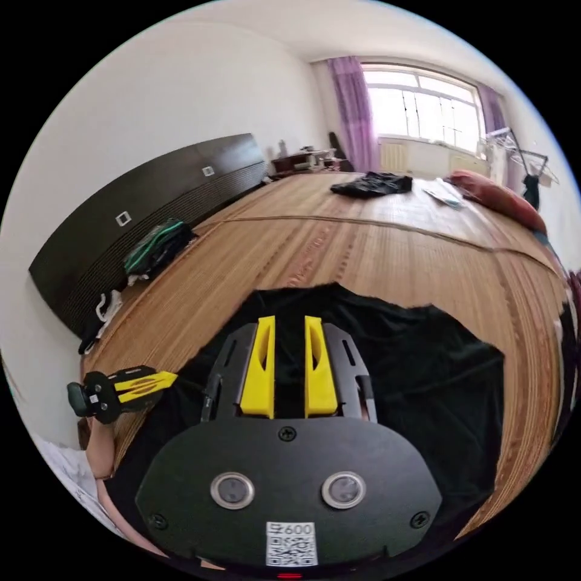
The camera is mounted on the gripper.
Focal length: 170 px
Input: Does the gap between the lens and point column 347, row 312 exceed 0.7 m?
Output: nope
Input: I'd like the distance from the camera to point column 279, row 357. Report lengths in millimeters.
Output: 291 mm
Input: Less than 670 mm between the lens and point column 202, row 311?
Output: yep
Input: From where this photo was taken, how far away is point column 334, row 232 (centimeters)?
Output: 51.5 cm
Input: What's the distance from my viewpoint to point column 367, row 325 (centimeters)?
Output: 28.2 cm
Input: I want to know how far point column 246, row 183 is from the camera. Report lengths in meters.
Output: 1.516 m
